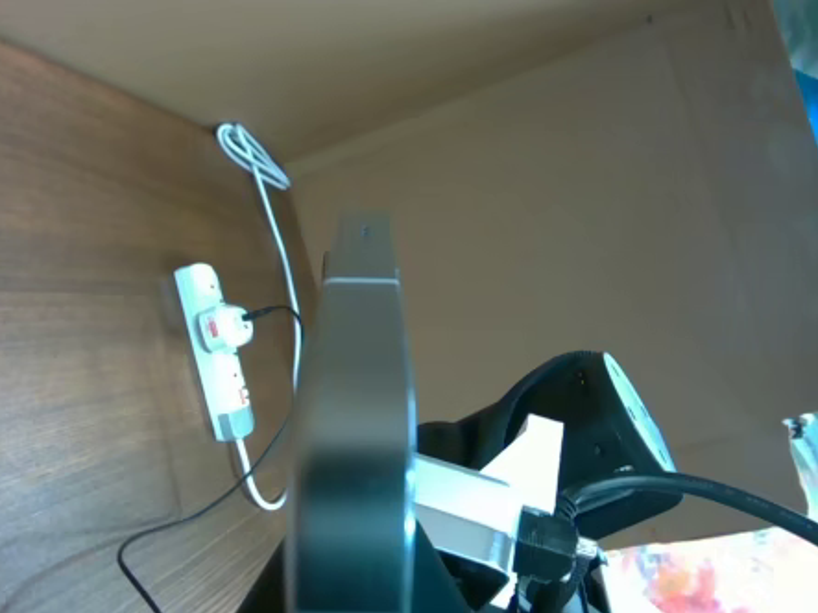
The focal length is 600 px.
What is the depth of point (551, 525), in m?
0.156
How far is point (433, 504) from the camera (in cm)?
14.5
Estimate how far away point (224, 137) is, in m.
0.851
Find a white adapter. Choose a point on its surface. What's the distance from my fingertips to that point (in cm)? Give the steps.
Where the fingertips would meet: at (355, 545), depth ≈ 9.5 cm
White adapter: at (218, 325), depth ≈ 64.5 cm
Ahead = object depth - fingertip depth = 64.5 - 9.5 = 55.0 cm
Right of the fingertips ≈ -15.2 cm
Down from the fingertips ≈ -4.2 cm
Distance = √(ahead² + right² + down²) = √(55.0² + (-15.2)² + (-4.2)²) = 57.2 cm
